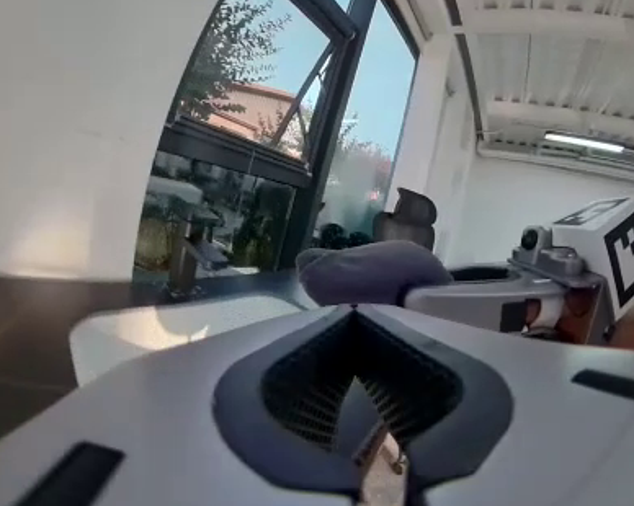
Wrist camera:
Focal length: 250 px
**Question:** Pixel [165, 312] or the cloth at [368, 268]: which one is nearer the camera?
**Answer:** The cloth at [368, 268]

**Question:** Pixel [237, 195] or pixel [518, 141]: which one is nearer the camera?
**Answer:** Pixel [237, 195]

**Question:** Pixel [419, 44] or pixel [526, 214]: which one is nearer the camera?
**Answer:** Pixel [419, 44]

**Question:** Pixel [396, 196] or pixel [157, 98]: which one is nearer the camera?
**Answer:** Pixel [157, 98]

**Question:** What is the Euclidean distance between the cloth at [368, 268] and pixel [157, 98]?
**Answer:** 0.51 m

